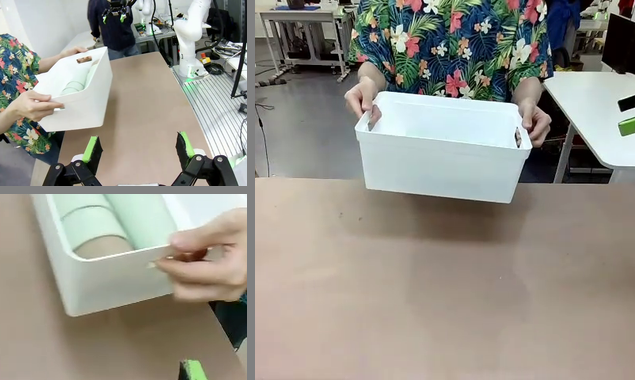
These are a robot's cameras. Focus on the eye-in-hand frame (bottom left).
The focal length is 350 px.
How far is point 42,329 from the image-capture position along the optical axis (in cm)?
53.7

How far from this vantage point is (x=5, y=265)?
589 millimetres

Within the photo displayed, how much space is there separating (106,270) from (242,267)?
0.446 ft

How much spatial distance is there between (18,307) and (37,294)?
0.129 ft

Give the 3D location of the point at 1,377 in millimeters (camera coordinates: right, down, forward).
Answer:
(-179, 139, 480)

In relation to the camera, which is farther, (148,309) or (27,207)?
(27,207)

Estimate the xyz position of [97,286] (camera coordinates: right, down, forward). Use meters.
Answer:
(-0.028, -0.001, 0.373)

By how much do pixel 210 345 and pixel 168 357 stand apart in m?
0.082

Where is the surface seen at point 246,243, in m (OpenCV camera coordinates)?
(0.120, -0.040, 0.318)

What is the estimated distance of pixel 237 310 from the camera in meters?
0.765

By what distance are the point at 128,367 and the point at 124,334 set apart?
0.191ft

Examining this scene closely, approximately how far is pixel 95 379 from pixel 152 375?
8.9 centimetres

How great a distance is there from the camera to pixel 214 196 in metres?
0.468

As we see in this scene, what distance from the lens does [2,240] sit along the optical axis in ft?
2.028

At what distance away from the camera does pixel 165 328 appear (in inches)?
22.78

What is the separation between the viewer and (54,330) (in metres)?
0.540

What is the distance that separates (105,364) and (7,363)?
151 millimetres

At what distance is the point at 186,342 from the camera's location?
1.873 ft

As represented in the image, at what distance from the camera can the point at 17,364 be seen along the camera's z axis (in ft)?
1.629
